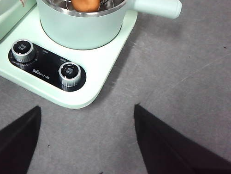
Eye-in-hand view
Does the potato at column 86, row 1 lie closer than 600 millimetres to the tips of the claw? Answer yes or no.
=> Yes
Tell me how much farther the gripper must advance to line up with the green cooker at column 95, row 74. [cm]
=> 19.8
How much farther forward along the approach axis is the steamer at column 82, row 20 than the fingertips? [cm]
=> 19.2
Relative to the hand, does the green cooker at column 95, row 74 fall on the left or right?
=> right
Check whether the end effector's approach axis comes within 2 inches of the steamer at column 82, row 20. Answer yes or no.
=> Yes
